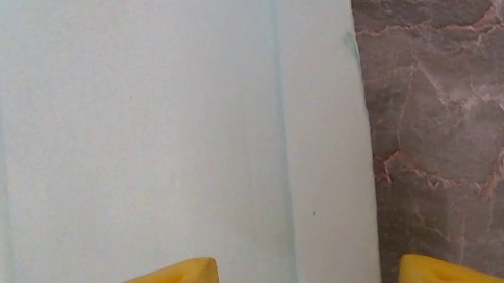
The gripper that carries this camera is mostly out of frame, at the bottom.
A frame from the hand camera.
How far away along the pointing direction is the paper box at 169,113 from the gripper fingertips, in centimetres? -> About 5 cm.
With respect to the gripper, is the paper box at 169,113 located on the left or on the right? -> Left.
